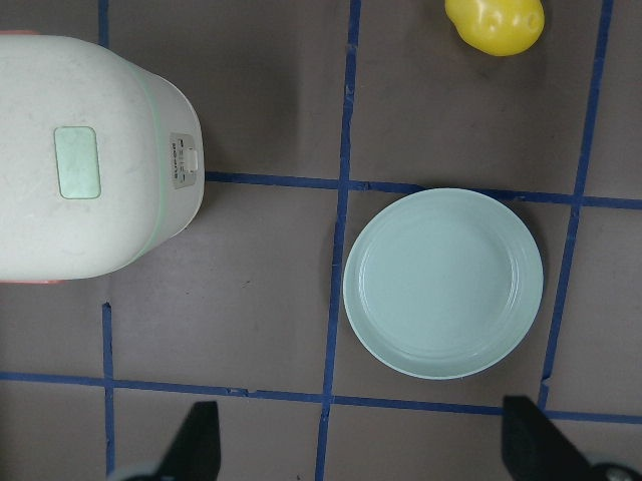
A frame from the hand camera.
<question>Give me the direct distance from the cooker at (x=90, y=159) to point (x=14, y=419). No need to be exact.</question>
<answer>414 millimeters</answer>
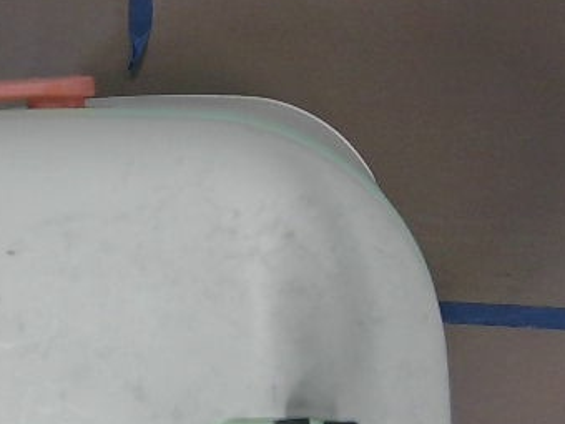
<question>Give me the direct distance from point (x=421, y=338) to point (x=308, y=175). No need to be exact.</question>
<answer>42 millimeters</answer>
